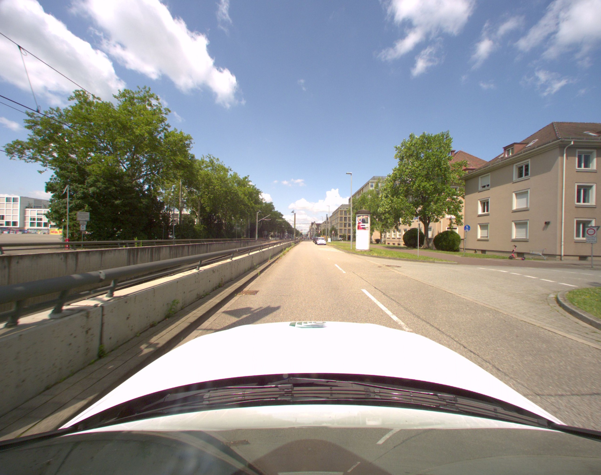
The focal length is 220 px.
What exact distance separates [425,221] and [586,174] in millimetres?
14258

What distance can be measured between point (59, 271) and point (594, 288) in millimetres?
19891

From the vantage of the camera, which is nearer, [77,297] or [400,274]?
[77,297]

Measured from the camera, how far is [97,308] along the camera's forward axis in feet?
8.55

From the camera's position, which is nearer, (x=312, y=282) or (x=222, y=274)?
(x=222, y=274)

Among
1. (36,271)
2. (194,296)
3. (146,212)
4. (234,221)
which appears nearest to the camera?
(194,296)

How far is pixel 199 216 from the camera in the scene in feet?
149

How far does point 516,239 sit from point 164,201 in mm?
49383

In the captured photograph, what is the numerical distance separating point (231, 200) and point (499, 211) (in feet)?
151

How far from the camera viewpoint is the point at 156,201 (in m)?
31.3

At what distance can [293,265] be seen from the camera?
12550mm

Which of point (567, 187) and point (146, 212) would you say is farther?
point (146, 212)

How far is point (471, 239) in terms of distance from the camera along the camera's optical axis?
2924cm

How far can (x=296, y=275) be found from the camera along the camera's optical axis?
370 inches

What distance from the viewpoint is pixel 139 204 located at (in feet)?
85.9

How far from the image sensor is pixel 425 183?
28624 millimetres

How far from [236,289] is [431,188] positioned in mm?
27516

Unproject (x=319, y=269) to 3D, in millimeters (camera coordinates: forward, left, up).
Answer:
(11182, -716, -1620)

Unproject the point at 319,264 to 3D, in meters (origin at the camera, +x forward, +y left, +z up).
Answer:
(13.19, -0.88, -1.62)

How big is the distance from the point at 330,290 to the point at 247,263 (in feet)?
13.4

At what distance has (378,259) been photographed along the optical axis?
17654 millimetres

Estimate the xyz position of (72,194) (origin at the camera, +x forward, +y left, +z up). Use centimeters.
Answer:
(2210, 2277, 406)

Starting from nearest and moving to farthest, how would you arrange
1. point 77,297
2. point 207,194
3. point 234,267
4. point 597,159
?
point 77,297
point 234,267
point 597,159
point 207,194
